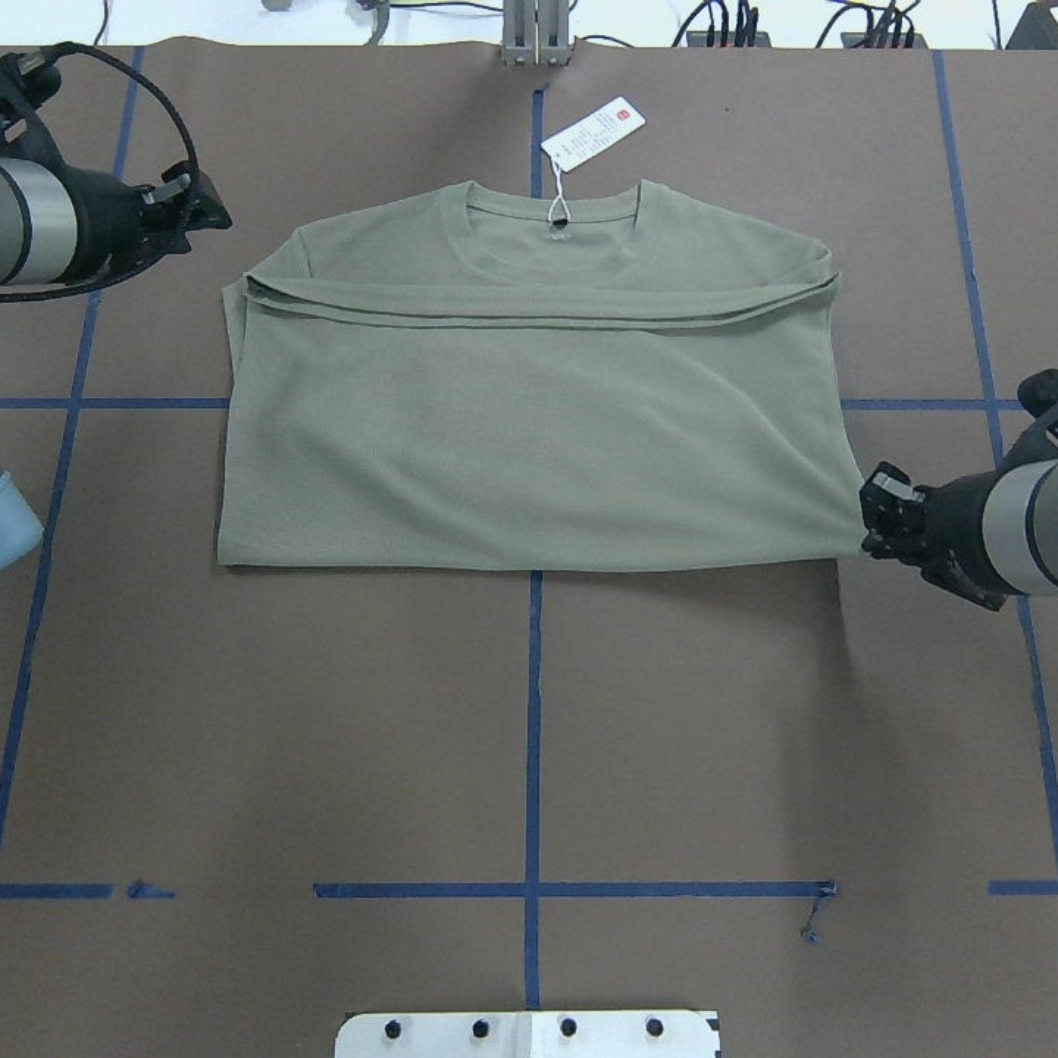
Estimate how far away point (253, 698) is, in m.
0.807
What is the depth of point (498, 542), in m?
0.835
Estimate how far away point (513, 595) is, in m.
0.836
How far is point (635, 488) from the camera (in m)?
0.860
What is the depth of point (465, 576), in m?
0.846
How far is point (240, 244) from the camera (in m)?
0.953
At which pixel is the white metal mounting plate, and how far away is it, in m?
(613, 1033), 0.709 m
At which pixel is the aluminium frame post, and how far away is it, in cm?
(535, 33), 99.2 cm
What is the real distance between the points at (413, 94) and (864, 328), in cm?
49.9
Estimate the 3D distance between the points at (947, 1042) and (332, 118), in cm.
95.8
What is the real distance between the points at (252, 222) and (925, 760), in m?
0.760
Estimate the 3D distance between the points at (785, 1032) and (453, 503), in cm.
46.7
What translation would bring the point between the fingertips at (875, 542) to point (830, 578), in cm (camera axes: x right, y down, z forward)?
-1.5, 3.0, 7.2
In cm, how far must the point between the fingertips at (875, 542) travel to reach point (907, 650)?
10.7
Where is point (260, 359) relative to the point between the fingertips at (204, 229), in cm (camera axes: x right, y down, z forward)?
2.5, 9.2, 6.6
